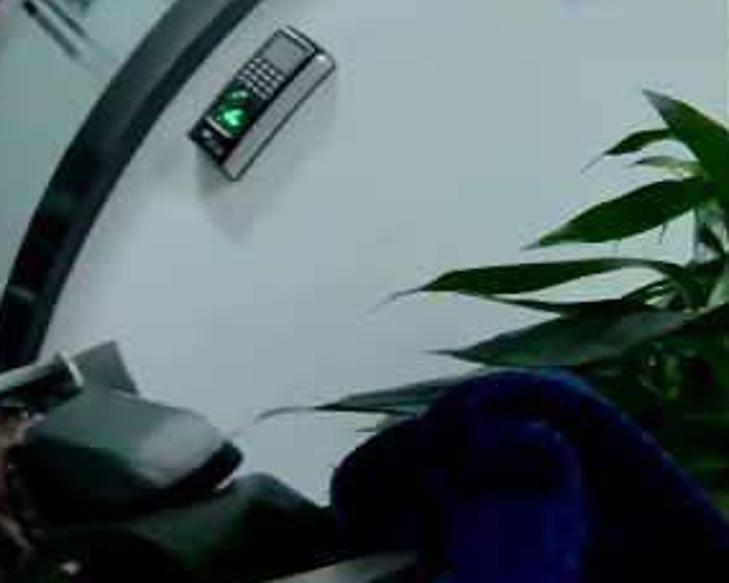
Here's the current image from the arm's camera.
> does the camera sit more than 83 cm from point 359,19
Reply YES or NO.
NO
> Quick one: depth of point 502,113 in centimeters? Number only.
43.7
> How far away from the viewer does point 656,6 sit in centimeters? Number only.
38.8
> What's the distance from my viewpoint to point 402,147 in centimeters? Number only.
46.2
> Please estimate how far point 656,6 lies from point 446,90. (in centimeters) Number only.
34.1
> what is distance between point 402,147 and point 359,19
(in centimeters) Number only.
19.0
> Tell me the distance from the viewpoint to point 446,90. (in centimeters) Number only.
45.1
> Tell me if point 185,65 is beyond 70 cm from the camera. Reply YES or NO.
NO
